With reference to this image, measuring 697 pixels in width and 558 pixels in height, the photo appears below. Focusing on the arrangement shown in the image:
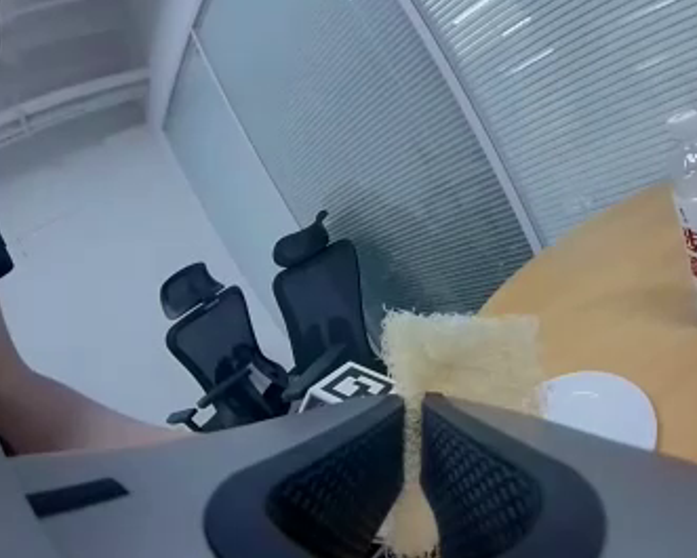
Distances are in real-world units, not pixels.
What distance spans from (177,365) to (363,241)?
1.760 m

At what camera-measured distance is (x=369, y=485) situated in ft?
0.283

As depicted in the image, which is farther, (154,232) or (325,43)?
(154,232)

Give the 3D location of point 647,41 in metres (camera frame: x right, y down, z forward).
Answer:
(0.630, -0.520, 0.377)

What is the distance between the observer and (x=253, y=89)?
1348 millimetres

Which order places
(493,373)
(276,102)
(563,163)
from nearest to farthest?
(493,373)
(563,163)
(276,102)

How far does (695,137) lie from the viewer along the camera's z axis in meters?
0.143

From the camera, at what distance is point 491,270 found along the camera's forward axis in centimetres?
102.8

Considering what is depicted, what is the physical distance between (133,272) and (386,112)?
2173mm

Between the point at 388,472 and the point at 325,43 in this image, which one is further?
the point at 325,43

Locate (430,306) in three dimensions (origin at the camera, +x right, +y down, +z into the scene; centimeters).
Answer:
(34.7, 12.2, 132.8)

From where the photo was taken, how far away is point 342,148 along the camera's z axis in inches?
46.71

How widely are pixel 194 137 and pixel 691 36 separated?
2.456m

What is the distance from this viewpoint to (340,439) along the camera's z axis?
7.7 centimetres

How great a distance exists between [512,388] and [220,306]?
161.8 centimetres

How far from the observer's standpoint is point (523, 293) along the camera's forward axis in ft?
1.747

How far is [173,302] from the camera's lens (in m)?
1.410

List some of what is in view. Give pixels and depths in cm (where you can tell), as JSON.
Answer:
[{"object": "plate", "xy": [601, 407], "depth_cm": 23.9}, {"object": "sponge", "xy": [462, 354]}]
